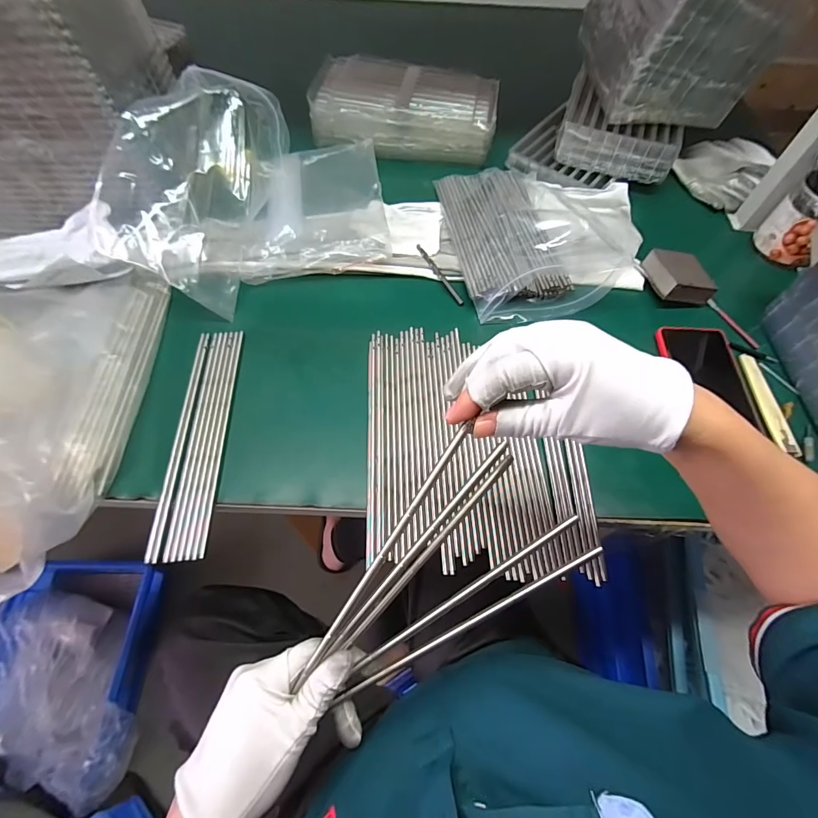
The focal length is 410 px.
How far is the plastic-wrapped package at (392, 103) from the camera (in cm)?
65.1
